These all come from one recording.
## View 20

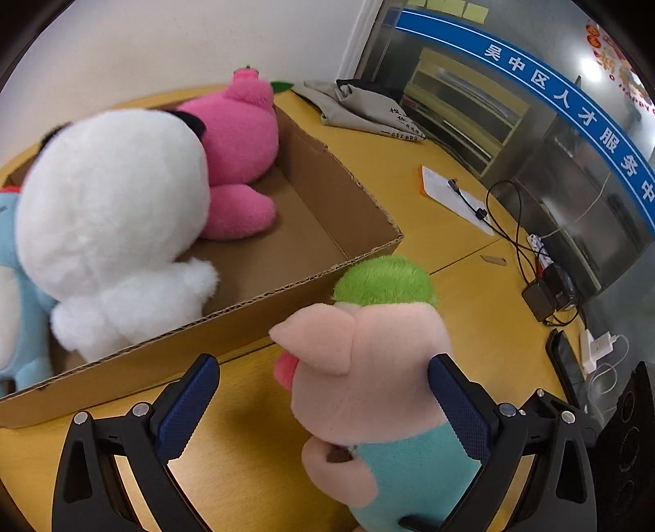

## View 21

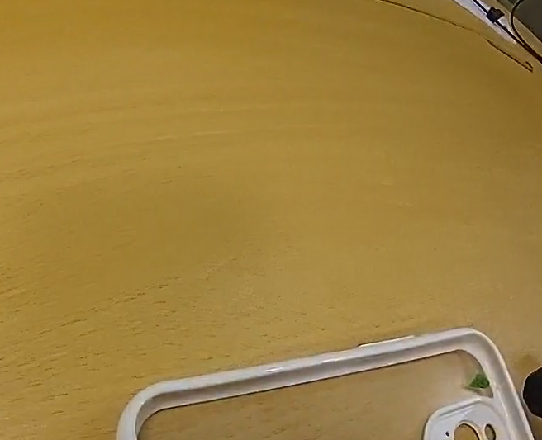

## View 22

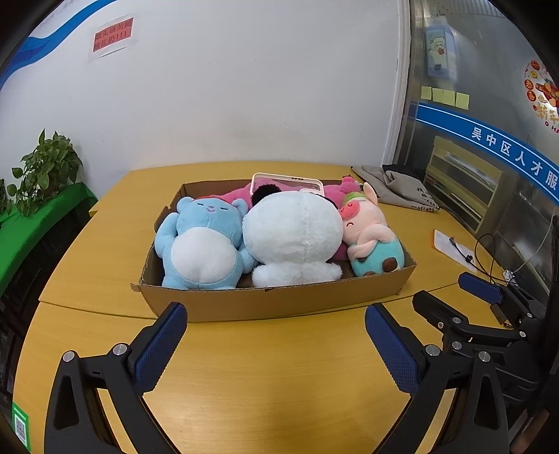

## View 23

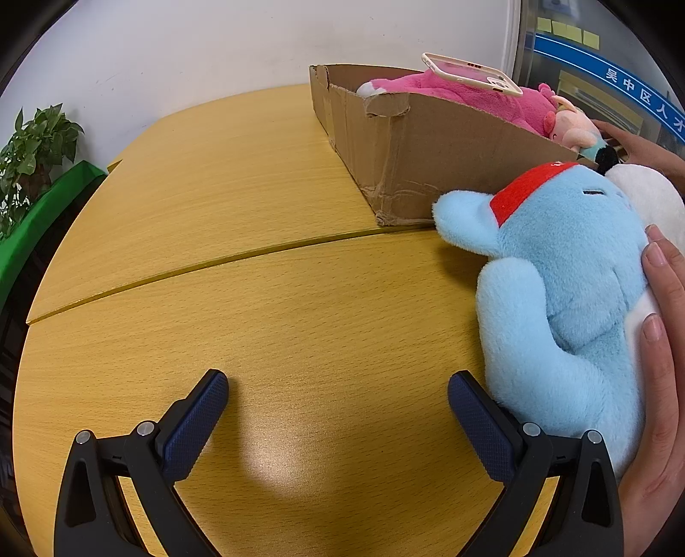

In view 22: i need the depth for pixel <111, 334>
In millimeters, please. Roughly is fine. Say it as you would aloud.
two hundred fifty-three millimetres
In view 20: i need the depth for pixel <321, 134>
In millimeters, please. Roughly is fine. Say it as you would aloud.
four hundred forty-three millimetres
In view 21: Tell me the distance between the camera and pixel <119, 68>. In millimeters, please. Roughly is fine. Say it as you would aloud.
two hundred nineteen millimetres
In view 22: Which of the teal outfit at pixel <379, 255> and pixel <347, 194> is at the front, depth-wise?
the teal outfit at pixel <379, 255>
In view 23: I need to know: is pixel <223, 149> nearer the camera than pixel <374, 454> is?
no
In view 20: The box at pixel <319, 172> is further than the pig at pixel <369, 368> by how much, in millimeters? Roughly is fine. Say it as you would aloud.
one hundred forty-four millimetres
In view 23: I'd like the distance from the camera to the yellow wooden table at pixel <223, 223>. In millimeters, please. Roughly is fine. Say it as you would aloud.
two hundred seventeen millimetres
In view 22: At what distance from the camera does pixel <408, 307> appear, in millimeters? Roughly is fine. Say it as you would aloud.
three hundred forty-five millimetres
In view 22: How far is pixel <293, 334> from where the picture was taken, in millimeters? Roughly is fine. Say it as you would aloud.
three hundred three millimetres
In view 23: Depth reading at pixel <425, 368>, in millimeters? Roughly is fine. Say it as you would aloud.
one hundred forty-five millimetres
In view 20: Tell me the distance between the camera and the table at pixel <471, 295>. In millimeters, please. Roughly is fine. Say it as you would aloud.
two hundred ninety-eight millimetres
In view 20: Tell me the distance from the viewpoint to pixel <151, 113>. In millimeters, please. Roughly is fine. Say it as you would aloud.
one hundred two millimetres
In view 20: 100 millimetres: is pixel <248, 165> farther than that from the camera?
yes
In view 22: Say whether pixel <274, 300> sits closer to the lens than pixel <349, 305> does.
yes
